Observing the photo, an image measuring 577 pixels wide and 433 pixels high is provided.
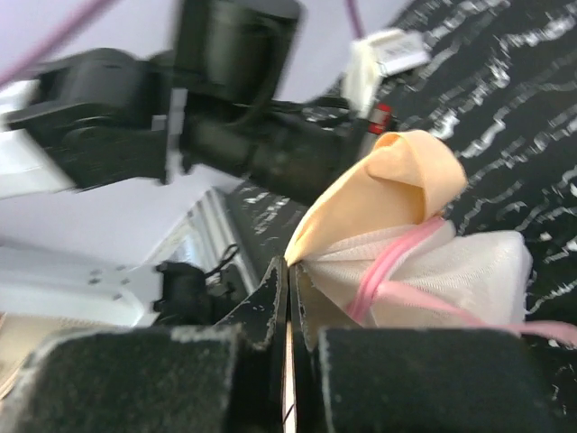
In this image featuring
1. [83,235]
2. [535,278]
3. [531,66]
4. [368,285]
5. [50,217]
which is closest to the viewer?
[368,285]

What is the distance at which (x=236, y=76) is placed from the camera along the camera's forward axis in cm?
19.6

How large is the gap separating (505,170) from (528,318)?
0.481 feet

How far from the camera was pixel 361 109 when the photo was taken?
0.24 m

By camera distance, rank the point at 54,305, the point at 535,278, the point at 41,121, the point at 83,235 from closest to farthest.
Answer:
the point at 41,121, the point at 535,278, the point at 54,305, the point at 83,235

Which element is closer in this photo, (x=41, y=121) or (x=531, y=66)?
(x=41, y=121)

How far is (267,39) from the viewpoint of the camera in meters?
0.18

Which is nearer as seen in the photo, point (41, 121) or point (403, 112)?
point (41, 121)

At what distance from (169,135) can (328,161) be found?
3.95 inches

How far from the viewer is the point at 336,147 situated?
0.24 m

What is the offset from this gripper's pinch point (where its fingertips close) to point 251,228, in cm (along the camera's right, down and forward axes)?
(-6.4, -0.6, 43.1)

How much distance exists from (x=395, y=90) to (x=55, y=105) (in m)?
0.43

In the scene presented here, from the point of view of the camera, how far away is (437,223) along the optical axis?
0.525 feet

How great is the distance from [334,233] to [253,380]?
100mm

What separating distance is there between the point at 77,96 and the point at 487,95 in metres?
0.41

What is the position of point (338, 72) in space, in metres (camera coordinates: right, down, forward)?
(0.084, -0.268, 0.639)

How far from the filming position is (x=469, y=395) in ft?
0.10

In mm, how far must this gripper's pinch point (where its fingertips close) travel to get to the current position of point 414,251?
55

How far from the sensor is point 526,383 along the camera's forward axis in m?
0.03

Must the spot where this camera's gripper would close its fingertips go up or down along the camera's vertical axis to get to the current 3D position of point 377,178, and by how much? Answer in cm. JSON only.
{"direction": "up", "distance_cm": 3.7}

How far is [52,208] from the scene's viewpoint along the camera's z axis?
2.030 ft

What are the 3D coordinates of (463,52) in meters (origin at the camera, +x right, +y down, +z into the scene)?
(0.219, -0.214, 0.446)

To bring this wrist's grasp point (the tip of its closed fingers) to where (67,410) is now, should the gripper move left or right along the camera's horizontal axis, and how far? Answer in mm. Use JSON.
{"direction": "left", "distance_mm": 18}

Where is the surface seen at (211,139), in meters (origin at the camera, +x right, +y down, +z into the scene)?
(-0.052, -0.052, 0.228)

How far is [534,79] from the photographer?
0.37 metres

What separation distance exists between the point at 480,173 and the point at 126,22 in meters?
0.50

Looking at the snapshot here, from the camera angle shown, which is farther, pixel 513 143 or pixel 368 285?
pixel 513 143
